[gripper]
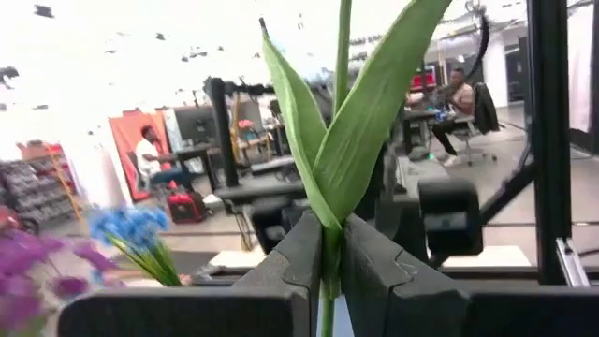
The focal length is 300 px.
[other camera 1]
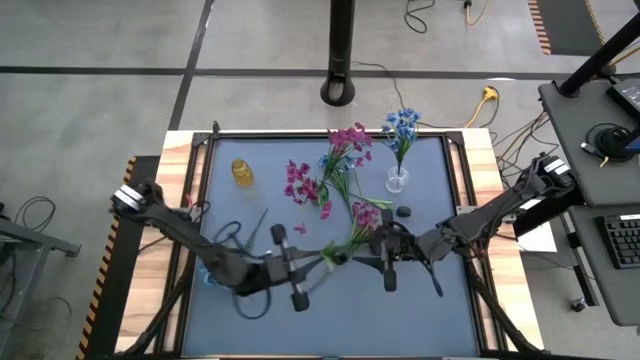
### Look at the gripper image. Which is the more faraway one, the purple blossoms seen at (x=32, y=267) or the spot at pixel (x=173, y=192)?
Seen from the camera, of the purple blossoms seen at (x=32, y=267) and the spot at pixel (x=173, y=192) the further one is the spot at pixel (x=173, y=192).

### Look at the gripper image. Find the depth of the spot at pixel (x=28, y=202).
Judging by eye, the spot at pixel (x=28, y=202) is 4.26 metres from the camera.

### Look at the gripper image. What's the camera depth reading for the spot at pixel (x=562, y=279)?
The range from the camera to the spot at pixel (x=562, y=279) is 0.47 metres.

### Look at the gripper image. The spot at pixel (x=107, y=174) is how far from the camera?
The z-distance from the camera to the spot at pixel (x=107, y=174) is 4.75 metres.

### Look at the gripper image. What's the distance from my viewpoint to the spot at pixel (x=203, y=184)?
The camera sees the spot at pixel (x=203, y=184) at a depth of 4.45 metres.

